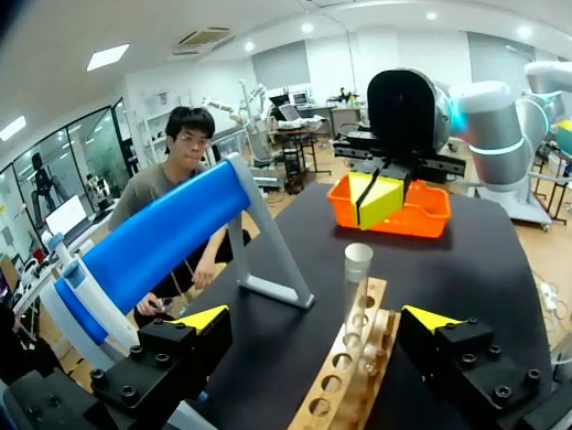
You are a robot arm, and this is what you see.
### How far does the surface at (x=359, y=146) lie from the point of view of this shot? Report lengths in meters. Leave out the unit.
0.23

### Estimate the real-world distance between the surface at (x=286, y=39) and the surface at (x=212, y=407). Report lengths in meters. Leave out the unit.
5.85

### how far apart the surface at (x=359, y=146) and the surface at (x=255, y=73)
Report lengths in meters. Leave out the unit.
6.67

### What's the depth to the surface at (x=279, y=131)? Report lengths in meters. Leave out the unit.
2.33

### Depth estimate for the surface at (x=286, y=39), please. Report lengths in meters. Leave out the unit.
4.24

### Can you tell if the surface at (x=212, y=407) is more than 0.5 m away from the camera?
no

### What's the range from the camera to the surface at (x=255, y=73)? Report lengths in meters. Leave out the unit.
5.59

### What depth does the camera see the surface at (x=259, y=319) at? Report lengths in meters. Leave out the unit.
0.39

